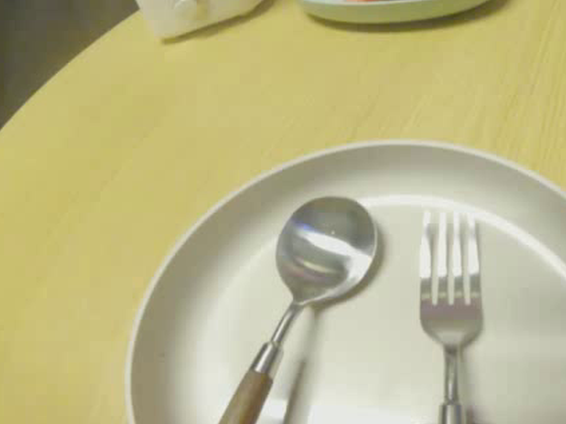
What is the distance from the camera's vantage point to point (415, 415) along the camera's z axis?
161 mm

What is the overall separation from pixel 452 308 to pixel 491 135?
14.1 centimetres

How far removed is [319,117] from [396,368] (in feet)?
0.673

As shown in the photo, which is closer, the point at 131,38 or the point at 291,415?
the point at 291,415

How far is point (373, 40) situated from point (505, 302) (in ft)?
0.917

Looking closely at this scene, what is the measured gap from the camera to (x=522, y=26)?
31.4 centimetres

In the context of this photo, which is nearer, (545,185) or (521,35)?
(545,185)

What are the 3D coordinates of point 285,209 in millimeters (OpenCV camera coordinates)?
(1, -2, 228)

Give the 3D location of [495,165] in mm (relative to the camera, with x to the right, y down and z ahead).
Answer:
(99, -28, 190)

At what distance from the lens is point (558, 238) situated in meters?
0.171

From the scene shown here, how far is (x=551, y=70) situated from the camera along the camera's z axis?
0.270m

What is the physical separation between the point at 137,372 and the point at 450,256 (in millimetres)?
165

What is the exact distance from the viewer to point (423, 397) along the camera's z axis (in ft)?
0.537

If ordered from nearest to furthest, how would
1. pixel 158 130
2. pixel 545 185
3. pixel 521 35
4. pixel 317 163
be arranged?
pixel 545 185 → pixel 317 163 → pixel 521 35 → pixel 158 130

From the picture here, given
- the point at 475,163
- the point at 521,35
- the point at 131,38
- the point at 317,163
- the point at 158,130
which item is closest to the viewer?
the point at 475,163

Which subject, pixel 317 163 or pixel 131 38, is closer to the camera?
pixel 317 163

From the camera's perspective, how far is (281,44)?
0.389m

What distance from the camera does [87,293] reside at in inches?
11.34

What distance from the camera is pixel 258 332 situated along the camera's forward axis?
0.206 metres

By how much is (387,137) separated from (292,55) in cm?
15.4

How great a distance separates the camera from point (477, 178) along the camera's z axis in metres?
0.200

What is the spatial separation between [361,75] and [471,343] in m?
0.243

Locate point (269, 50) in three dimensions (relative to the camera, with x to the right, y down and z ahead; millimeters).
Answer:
(-25, -170, 389)
